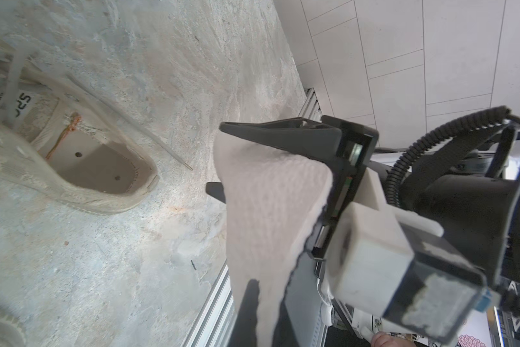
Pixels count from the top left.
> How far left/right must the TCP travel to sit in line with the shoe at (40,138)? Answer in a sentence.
The sideways correction needed to align the end effector with the shoe at (40,138) is 7.1 inches to the left.
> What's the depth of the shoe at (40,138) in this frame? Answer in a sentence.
The distance from the camera to the shoe at (40,138) is 6.9 inches.
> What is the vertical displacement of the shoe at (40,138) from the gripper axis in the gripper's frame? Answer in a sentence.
The TCP, moving up or down in the tool frame to center on the shoe at (40,138), needs to go 1.0 inches up.
